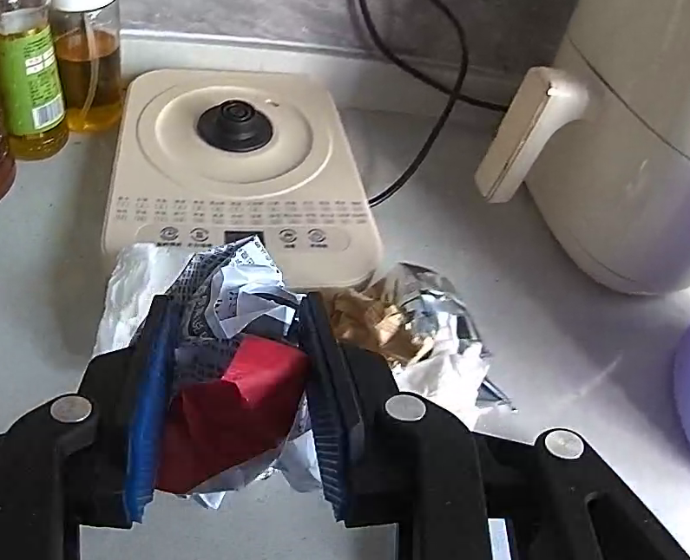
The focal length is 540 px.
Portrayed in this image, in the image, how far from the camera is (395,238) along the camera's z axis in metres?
0.376

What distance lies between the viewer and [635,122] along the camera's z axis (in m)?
0.309

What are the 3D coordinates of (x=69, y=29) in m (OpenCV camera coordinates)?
(-0.188, -0.171, 0.302)

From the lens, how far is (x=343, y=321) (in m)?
0.280

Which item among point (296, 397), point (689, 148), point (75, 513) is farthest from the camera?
point (689, 148)

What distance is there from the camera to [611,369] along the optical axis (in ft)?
1.138

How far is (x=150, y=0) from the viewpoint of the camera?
36.8 cm

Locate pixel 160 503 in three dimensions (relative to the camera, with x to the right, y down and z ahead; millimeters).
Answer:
(-82, 111, 231)

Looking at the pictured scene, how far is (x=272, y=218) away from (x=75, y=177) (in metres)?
0.151

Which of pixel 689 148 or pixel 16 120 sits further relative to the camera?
pixel 16 120

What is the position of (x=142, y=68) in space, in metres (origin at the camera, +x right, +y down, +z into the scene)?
(-0.169, -0.178, 0.401)

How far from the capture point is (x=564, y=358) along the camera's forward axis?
34.5 centimetres

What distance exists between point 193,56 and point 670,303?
1.522ft

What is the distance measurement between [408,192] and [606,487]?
35.5 centimetres

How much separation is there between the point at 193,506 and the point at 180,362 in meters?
0.161

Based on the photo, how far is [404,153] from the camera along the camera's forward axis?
441 millimetres

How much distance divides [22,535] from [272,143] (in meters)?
0.342

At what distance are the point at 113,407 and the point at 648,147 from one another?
1.130ft

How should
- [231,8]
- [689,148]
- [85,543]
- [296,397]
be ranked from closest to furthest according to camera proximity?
1. [296,397]
2. [85,543]
3. [689,148]
4. [231,8]

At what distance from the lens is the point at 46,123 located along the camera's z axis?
322 millimetres

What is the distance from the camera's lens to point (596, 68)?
0.333 metres

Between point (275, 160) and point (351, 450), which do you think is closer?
point (351, 450)

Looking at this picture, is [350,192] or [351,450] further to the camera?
[350,192]
